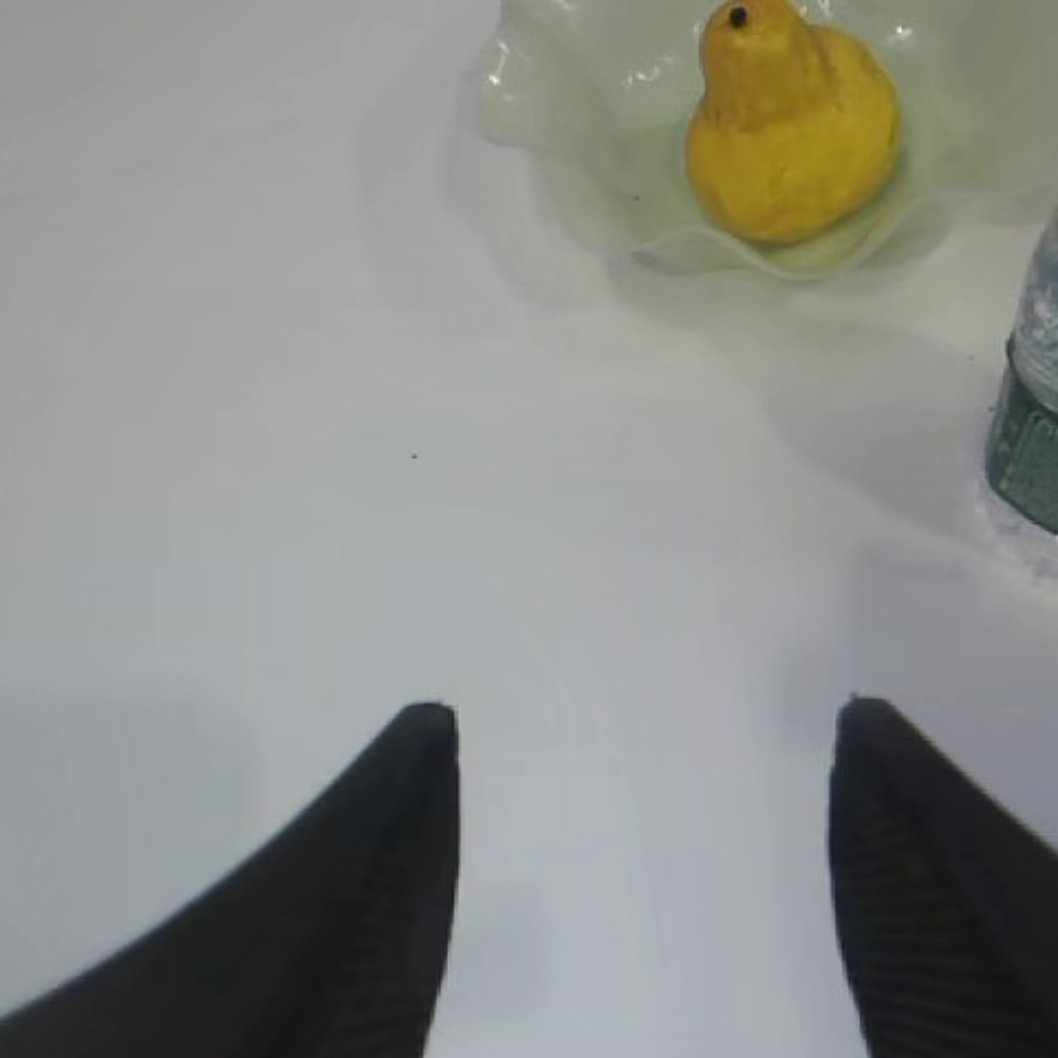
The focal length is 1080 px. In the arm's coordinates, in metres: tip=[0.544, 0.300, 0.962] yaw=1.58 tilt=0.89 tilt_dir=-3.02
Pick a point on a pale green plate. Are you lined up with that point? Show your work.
Pale green plate: at (589, 82)
Going straight down, the gripper lands at: (730, 975)
Error right in the image ≈ -0.040 m
Error up in the image ≈ 0.323 m
Image right, in the arm's axes = (cos(yaw), sin(yaw)) = (cos(1.58), sin(1.58)) = (-0.009, 1.000)
Image up, in the arm's axes = (-sin(yaw), cos(yaw)) = (-1.000, -0.009)
Move = error right × image right + error up × image up = -0.040 × (-0.009, 1.000) + 0.323 × (-1.000, -0.009) = (-0.323, -0.043) m
New position = tip + move = (0.544, 0.300) + (-0.323, -0.043) = (0.221, 0.257) m
Distance to move = √((-0.323)² + (-0.043)²) = 0.326 m
Lined up (within 0.02 m)? 0.326 ≥ 0.02, so no
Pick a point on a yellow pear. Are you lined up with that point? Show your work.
Yellow pear: at (794, 126)
Going straight down, the gripper lands at: (730, 975)
Error right in the image ≈ 0.034 m
Error up in the image ≈ 0.247 m
Image right, in the arm's axes = (cos(yaw), sin(yaw)) = (cos(1.58), sin(1.58)) = (-0.009, 1.000)
Image up, in the arm's axes = (-sin(yaw), cos(yaw)) = (-1.000, -0.009)
Move = error right × image right + error up × image up = 0.034 × (-0.009, 1.000) + 0.247 × (-1.000, -0.009) = (-0.247, 0.032) m
New position = tip + move = (0.544, 0.300) + (-0.247, 0.032) = (0.297, 0.332) m
Distance to move = √((-0.247)² + 0.032²) = 0.249 m
Lined up (within 0.02 m)? 0.249 ≥ 0.02, so no
